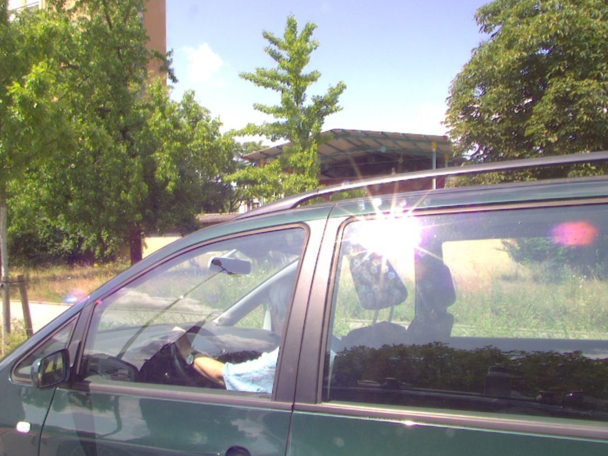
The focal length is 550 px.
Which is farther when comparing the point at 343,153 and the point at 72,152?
the point at 343,153

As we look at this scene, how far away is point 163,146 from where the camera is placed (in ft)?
63.0

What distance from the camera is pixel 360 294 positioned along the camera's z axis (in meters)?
1.69

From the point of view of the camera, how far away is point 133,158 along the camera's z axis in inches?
873

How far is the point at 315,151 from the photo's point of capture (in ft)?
54.8

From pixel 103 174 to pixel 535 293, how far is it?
1876cm

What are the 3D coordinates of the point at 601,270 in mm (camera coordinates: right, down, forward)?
(715, 103, 1431)

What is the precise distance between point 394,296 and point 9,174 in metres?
7.08

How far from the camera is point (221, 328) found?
3.38m

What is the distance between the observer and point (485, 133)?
50.3 ft

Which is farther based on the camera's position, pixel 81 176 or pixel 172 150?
pixel 81 176

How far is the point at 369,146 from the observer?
4979 centimetres

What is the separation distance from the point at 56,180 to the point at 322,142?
10481 millimetres

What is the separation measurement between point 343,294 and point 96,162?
20627 millimetres

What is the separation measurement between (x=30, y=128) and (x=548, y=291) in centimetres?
701

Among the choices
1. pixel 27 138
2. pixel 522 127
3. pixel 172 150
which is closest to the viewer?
pixel 27 138

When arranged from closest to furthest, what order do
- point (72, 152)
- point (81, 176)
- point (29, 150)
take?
point (29, 150) → point (72, 152) → point (81, 176)

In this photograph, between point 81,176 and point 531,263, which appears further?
point 81,176

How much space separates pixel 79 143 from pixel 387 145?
1623 inches

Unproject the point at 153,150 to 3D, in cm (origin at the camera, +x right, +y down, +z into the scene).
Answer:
(-575, -286, 2083)

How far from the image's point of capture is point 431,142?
41.9m

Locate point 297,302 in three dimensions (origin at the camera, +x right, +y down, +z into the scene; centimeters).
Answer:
(-3, 26, 197)

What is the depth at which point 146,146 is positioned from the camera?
21144 millimetres
